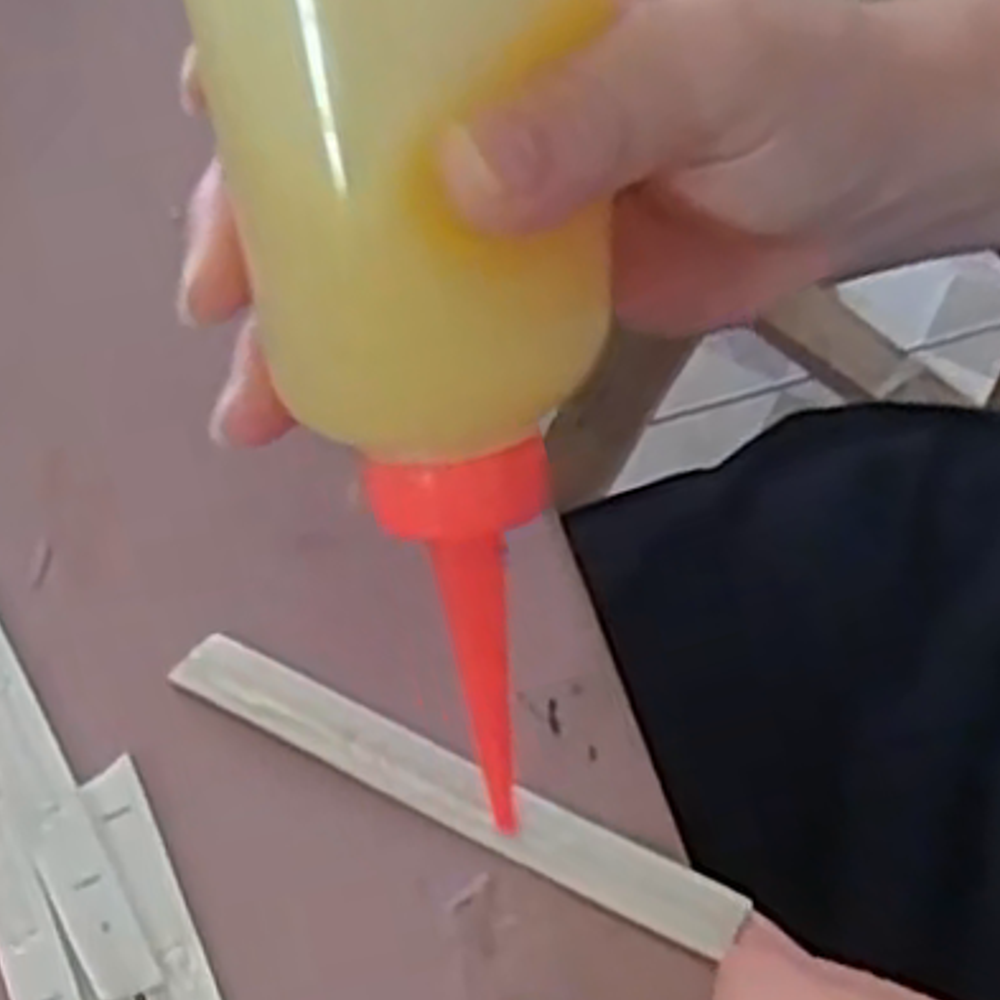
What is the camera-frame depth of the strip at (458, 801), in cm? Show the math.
Opposite edges: (182, 657), (738, 933)
True span across the line of sight: about 11.7 cm
Span in pixels = sqrt((738 - 182)^2 + (933 - 657)^2) = 621 px
Focal length: about 1580 px
Distance = focal length * true span / span in pixels = 1580 * 11.7 / 621 = 29.8 cm
